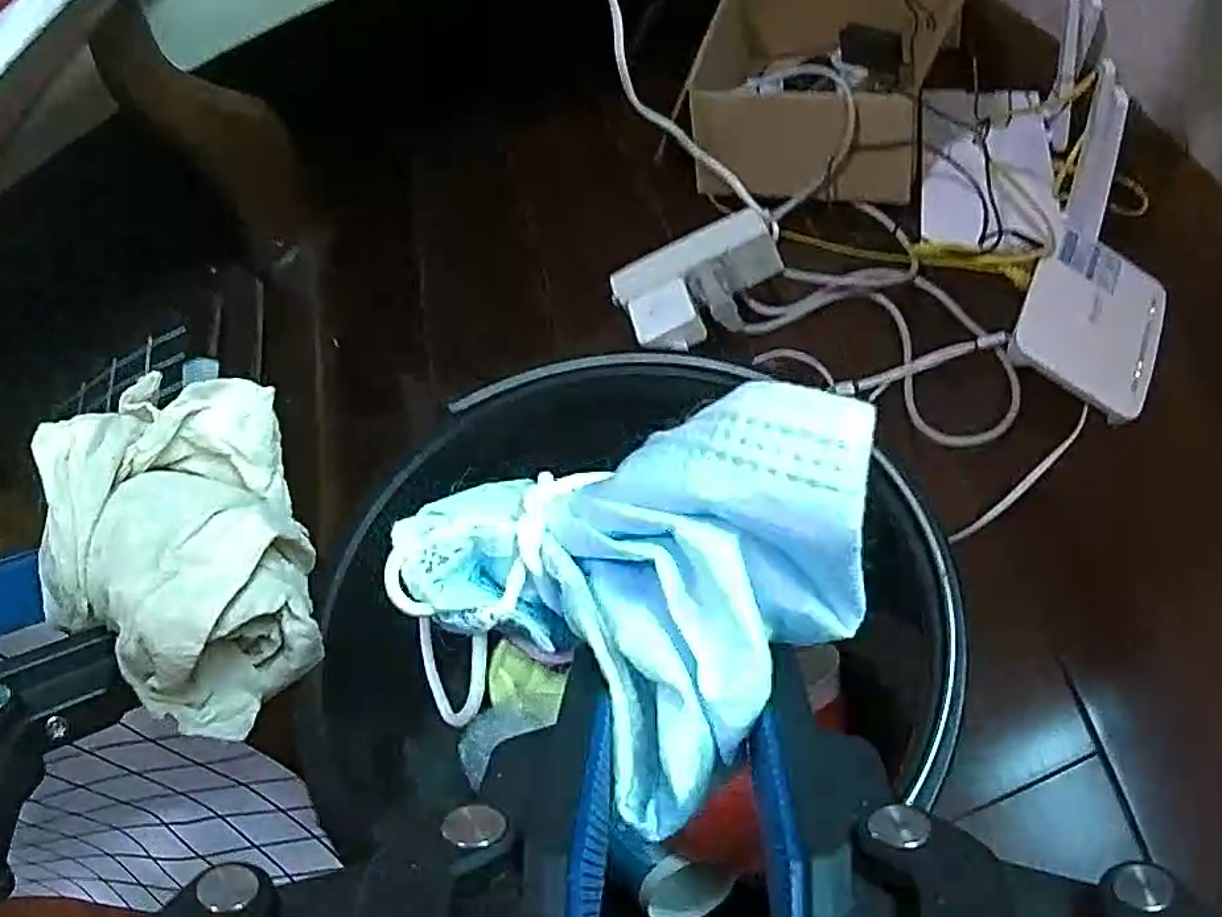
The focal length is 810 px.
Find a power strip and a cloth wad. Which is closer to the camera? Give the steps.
Power strip: at (691, 272), depth ≈ 61.3 cm
Cloth wad: at (179, 539), depth ≈ 12.0 cm
Compare the depths: 12.0 < 61.3
Closer to the camera: cloth wad
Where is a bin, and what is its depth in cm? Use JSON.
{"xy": [917, 514], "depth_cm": 26.7}
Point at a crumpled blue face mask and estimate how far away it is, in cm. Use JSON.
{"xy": [708, 556], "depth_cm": 10.3}
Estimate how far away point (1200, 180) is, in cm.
57.4
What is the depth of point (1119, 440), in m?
0.53
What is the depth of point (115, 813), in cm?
37.0
